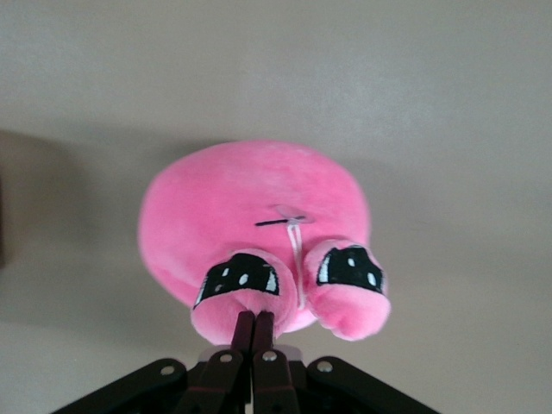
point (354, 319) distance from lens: 17.4 cm
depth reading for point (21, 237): 42.5 cm
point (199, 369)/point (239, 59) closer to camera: Point (199, 369)
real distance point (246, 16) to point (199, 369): 35.6 cm
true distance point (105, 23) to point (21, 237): 28.5 cm
